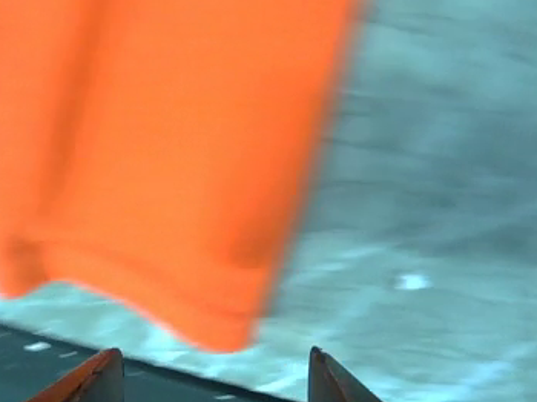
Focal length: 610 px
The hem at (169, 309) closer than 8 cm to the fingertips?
yes
